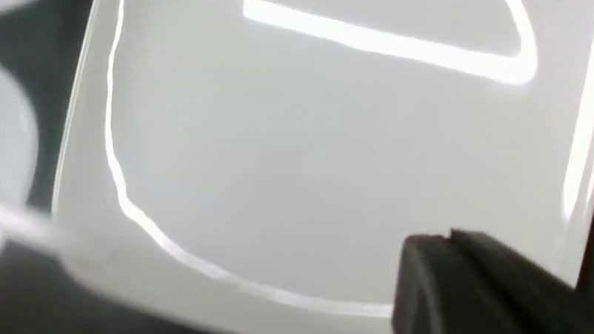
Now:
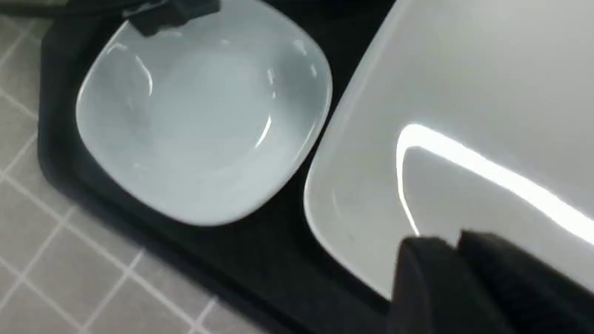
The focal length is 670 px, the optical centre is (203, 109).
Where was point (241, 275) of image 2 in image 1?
[23, 328]
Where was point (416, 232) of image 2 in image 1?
[184, 234]
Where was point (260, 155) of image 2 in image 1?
[4, 202]
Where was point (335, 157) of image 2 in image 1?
[81, 184]
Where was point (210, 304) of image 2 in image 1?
out of view
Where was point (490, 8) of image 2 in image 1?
out of view
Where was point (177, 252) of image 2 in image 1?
out of view
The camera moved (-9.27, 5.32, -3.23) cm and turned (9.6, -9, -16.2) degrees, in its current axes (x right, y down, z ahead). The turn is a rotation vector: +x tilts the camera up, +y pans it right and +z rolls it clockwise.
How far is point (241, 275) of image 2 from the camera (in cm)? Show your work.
Same point in image 1: (23, 328)
Lens distortion: small
Corrected for the turn = (23, 328) rotated by (-9.6, 9, 16.2) degrees = (52, 401)
Disparity in x = 52 - 241 = -189 px
Pixels from centre = 52 - 203 = -151 px
Depth = (focal length * move right - pixels from centre * move ahead) / disparity = (670 * (-9.27) - (-151) * (-3.23)) / (-189) = (-6210.9 - 487.73) / (-189) = -6698.63 / (-189) = 35.4 cm
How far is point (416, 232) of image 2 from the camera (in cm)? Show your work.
Same point in image 1: (184, 234)
Lens distortion: small
Corrected for the turn = (184, 234) rotated by (-9.6, 9, 16.2) degrees = (238, 359)
Disparity in x = 238 - 416 = -178 px
Pixels from centre = 238 - 203 = 35 px
Depth = (focal length * move right - pixels from centre * move ahead) / disparity = (670 * (-9.27) - 35 * (-3.23)) / (-178) = (-6210.9 - (-113.05)) / (-178) = -6097.85 / (-178) = 34.3 cm
